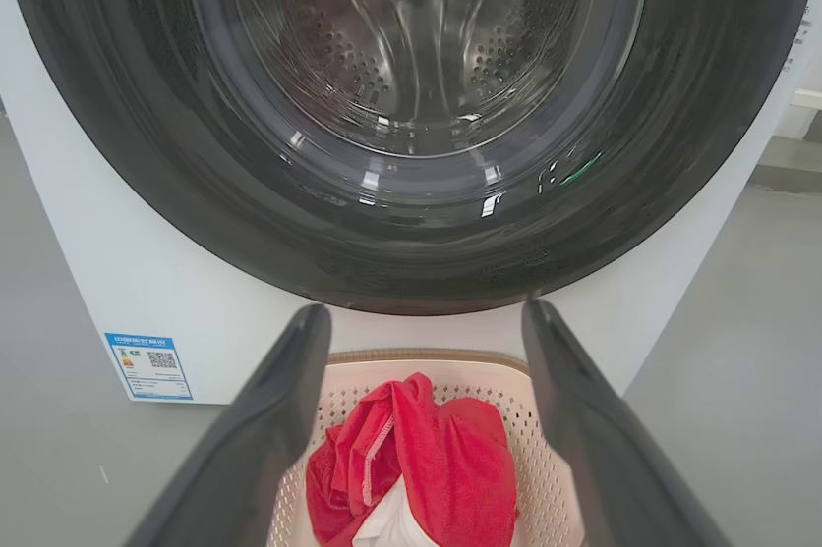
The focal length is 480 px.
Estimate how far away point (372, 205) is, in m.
0.414
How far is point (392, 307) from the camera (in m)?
0.443
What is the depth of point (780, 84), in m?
0.377
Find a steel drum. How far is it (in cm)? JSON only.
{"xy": [412, 56], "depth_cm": 38.7}
